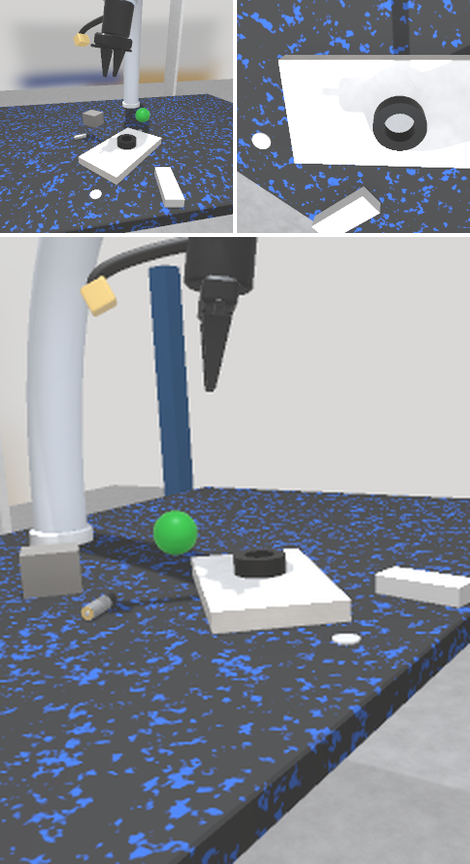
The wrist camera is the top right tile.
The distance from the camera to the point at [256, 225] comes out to 55.8 in.
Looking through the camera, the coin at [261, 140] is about 13.7 in away.
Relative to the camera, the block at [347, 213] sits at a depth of 14.2 in.
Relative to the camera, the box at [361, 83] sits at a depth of 10.9 in.
